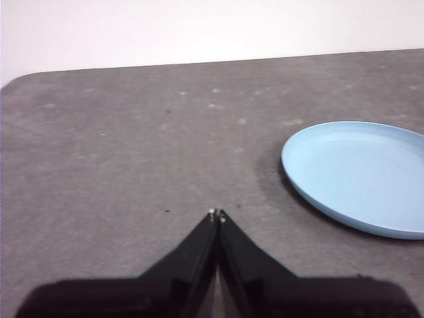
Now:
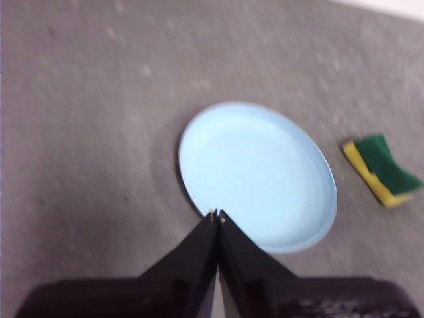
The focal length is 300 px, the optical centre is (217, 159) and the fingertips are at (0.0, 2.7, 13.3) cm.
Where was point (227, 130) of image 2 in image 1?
[327, 146]
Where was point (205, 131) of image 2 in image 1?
[304, 148]
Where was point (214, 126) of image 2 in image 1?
[313, 144]
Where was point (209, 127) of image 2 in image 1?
[308, 145]
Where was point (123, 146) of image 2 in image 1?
[230, 169]
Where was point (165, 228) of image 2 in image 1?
[282, 227]
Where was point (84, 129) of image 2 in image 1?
[197, 161]
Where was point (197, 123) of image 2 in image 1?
[293, 141]
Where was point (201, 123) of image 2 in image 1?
[299, 140]
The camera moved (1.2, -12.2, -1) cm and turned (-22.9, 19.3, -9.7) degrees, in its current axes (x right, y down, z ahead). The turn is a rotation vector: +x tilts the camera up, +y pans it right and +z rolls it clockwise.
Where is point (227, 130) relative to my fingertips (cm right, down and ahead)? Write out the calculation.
In image 1: (327, 146)
Lens distortion: small
Without the rotation = (327, 146) rotated by (22.9, -19.3, 9.7) degrees = (237, 33)
Disparity in y = 33 − 130 = -97 px
Pixels from centre = 33 − 159 = -126 px
Depth = (focal length × move down − pixels from centre × move ahead) / disparity = (300 × (-12.2) − (-126) × (-1)) / (-97) = (-3660 − 126) / (-97) = -3786 / (-97) = 39.0 cm
Right of the camera = (x − centre x) × depth / focal length = (227 − 217) × 39.0 / 300 = 1.3 cm
Down from the camera = (y − centre y) × depth / focal length = (130 − 159) × 39.0 / 300 = -3.8 cm
From the fingertips = (right, down, depth) − fingertips = (1.3, -3.8, 39.0) − (0.0, 2.7, 13.3) = (1.3, -6.5, 25.7) cm
Between the fingers? no
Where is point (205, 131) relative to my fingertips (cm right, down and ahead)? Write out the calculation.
In image 1: (304, 148)
Lens distortion: small
Without the rotation = (304, 148) rotated by (22.9, -19.3, 9.7) degrees = (214, 29)
Disparity in y = 29 − 131 = -102 px
Pixels from centre = 29 − 159 = -130 px
Depth = (focal length × move down − pixels from centre × move ahead) / disparity = (300 × (-12.2) − (-130) × (-1)) / (-102) = (-3660 − 130) / (-102) = -3790 / (-102) = 37.2 cm
Right of the camera = (x − centre x) × depth / focal length = (205 − 217) × 37.2 / 300 = -1.5 cm
Down from the camera = (y − centre y) × depth / focal length = (131 − 159) × 37.2 / 300 = -3.5 cm
From the fingertips = (right, down, depth) − fingertips = (-1.5, -3.5, 37.2) − (0.0, 2.7, 13.3) = (-1.5, -6.2, 23.9) cm
Between the fingers? no
